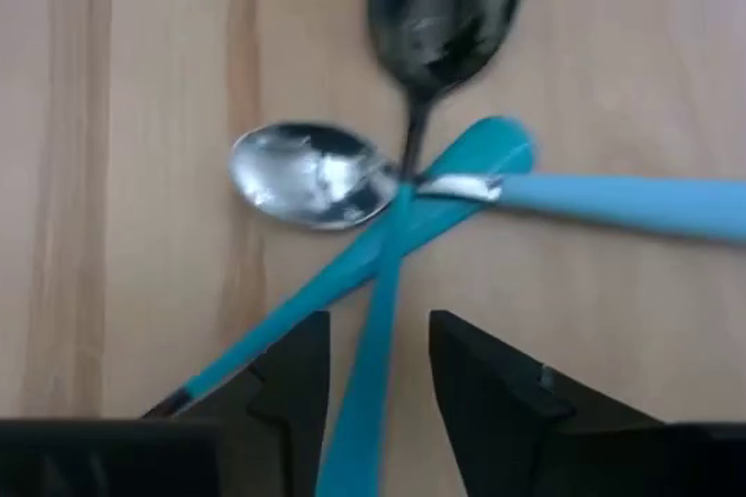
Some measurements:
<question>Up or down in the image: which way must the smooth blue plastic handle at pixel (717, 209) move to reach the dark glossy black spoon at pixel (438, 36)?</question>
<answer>up</answer>
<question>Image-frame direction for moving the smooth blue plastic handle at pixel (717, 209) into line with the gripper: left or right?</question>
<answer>left</answer>
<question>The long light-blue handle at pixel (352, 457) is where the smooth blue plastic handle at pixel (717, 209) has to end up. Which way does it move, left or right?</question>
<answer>left</answer>
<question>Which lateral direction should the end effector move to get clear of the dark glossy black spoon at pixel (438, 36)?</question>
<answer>left</answer>
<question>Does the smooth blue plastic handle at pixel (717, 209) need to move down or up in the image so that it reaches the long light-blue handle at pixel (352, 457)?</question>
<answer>down</answer>
